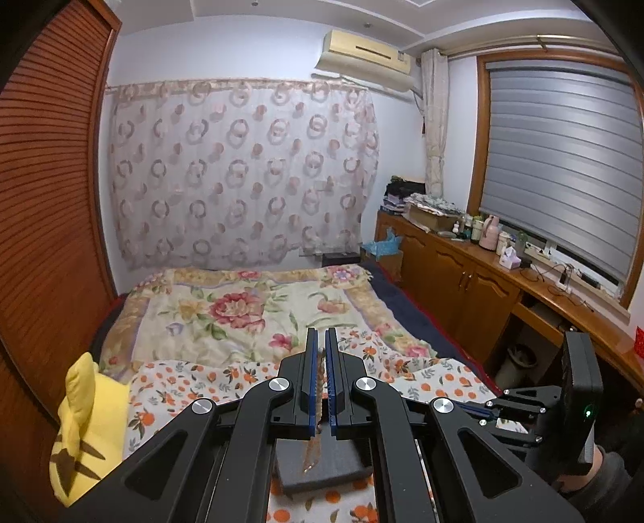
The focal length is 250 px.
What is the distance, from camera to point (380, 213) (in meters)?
2.295

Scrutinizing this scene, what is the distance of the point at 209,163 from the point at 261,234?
0.743m

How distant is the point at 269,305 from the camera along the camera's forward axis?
113.9cm

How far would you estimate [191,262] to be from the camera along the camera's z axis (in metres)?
1.902

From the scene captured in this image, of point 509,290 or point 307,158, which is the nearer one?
point 509,290

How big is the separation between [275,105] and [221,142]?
0.520 meters

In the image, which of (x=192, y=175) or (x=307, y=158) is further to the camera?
(x=307, y=158)

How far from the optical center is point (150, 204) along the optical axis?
1572 mm

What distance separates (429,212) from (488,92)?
126.2cm

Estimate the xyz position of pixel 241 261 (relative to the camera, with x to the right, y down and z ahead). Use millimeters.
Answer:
(-695, -106, 2070)

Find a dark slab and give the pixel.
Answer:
(322, 462)

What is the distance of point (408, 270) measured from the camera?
195.9 cm

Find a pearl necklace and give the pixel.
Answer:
[320,386]

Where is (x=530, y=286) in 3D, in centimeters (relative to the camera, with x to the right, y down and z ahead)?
(113.3, 6.9, 99.4)

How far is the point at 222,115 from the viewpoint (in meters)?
1.505

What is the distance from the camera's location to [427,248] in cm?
175.0

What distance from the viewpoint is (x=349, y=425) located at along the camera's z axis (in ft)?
0.210

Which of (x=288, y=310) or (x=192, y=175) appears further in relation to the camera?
(x=192, y=175)

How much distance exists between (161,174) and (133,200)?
32.0 cm
